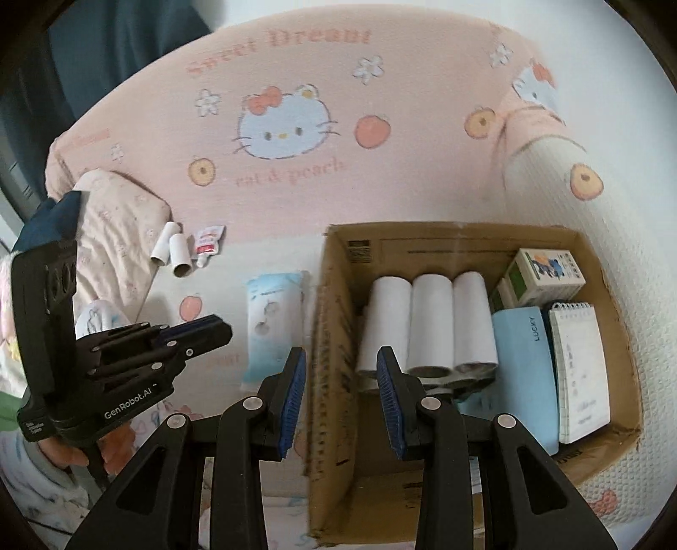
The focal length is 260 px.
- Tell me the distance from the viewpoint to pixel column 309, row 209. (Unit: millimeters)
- roughly 497 mm
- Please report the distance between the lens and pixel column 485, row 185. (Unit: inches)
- roughly 17 in
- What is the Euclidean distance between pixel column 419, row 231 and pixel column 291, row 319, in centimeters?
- roughly 22 cm
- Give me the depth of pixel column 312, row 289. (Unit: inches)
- roughly 16 in
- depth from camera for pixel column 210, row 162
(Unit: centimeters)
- roughly 45 cm
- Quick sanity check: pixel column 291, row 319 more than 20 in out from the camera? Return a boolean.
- false
